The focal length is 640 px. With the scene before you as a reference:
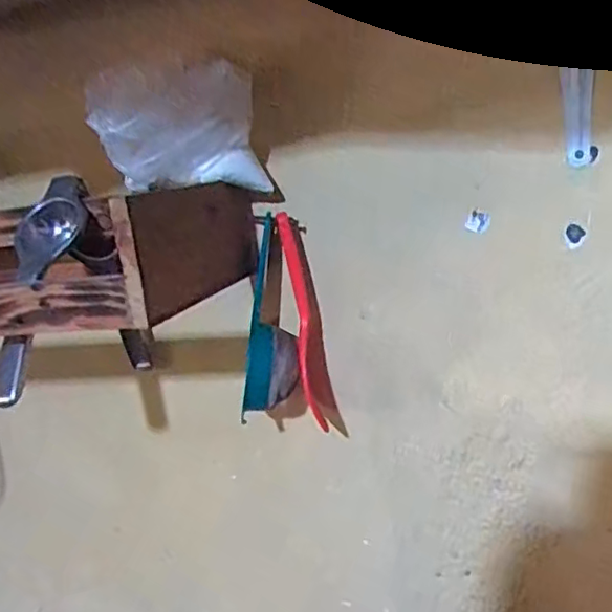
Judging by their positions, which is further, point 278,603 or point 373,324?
point 278,603

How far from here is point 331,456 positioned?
2.147 feet

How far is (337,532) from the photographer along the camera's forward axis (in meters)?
0.68

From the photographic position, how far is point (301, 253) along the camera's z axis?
586 mm

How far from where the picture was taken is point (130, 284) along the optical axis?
41.6 cm

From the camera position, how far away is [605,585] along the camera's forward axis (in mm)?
609

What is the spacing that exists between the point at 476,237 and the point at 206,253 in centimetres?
23.1

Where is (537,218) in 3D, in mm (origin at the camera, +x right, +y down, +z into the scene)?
(193, -73, 533)

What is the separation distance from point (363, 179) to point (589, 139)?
18.6cm

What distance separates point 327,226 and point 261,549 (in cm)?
39.2

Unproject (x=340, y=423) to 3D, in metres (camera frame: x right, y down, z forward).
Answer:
(0.034, 0.117, 0.632)

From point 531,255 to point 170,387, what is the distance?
15.08 inches

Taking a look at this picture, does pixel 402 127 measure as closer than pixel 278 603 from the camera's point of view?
Yes

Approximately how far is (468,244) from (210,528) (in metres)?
0.47

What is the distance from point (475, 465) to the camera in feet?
2.01

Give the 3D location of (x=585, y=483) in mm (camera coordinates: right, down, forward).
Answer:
(255, 162, 583)

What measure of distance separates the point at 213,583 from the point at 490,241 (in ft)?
1.75

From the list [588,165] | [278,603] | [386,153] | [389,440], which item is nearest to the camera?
[588,165]

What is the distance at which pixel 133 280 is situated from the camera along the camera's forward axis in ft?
1.36

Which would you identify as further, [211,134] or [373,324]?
[373,324]

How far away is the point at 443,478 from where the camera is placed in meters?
0.62

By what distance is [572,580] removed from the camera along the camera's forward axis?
61.7 cm

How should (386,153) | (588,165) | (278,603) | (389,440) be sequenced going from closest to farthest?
(588,165), (386,153), (389,440), (278,603)
